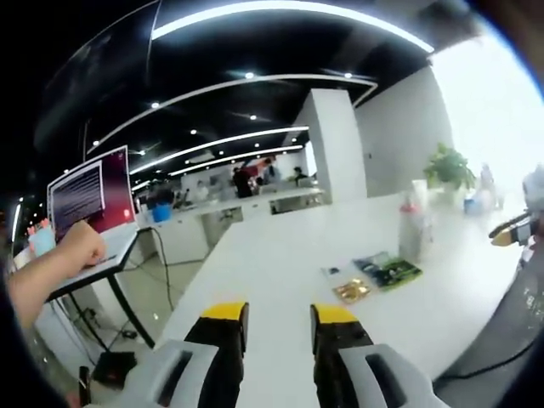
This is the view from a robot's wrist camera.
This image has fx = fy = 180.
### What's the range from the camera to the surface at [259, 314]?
Measured from the camera, the surface at [259, 314] is 301 millimeters away.

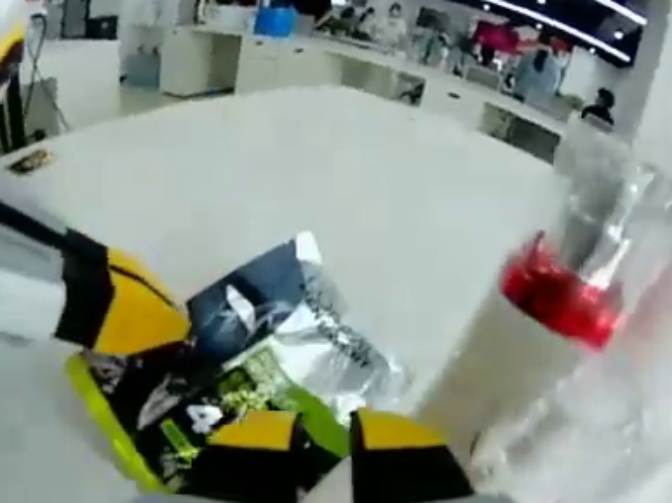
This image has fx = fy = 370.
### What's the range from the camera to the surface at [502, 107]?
Measured from the camera, the surface at [502, 107] is 1976 millimeters away.

